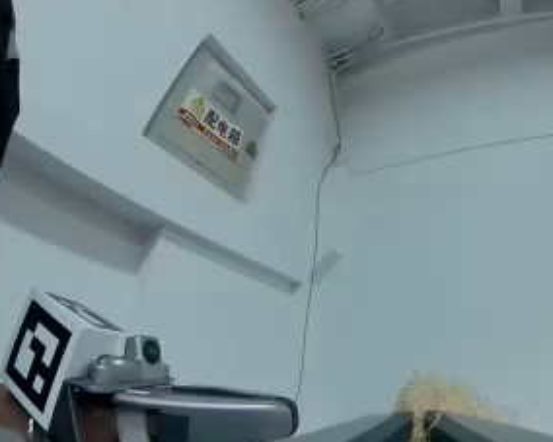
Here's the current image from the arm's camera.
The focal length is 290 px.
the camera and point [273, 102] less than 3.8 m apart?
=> Yes.
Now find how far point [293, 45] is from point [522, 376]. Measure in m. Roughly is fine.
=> 2.10 m.
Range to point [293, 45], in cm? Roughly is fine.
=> 177 cm.
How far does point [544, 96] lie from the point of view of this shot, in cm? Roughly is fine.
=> 108 cm.
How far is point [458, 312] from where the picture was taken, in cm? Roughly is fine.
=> 95 cm.
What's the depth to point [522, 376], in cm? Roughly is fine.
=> 67 cm.
